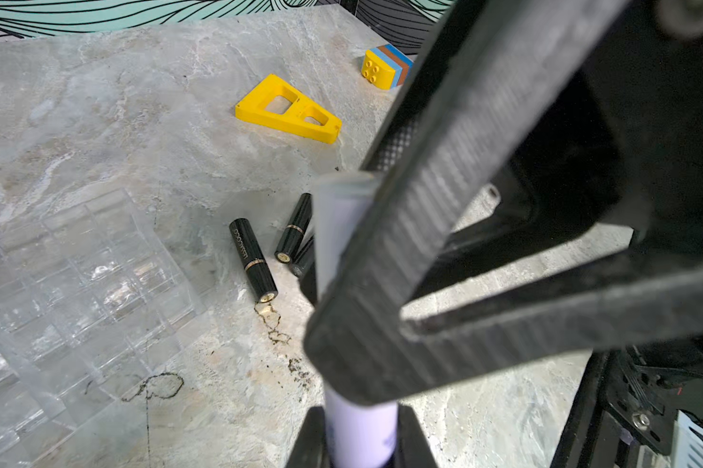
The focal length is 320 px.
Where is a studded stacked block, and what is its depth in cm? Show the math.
Location: (386, 65)
Opposite edges: (374, 86), (395, 47)
Size in pixels = sqrt((395 - 374)^2 + (86 - 47)^2) = 44 px
Actual size: about 8.1 cm
Distance = focal length * actual size / size in pixels = 320 * 8.1 / 44 = 58.9 cm
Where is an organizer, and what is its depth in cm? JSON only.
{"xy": [56, 270], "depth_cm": 26.0}
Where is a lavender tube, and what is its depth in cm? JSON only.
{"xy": [361, 448], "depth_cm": 6.4}
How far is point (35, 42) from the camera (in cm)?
39.4
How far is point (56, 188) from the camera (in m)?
0.299
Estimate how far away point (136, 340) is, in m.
0.248
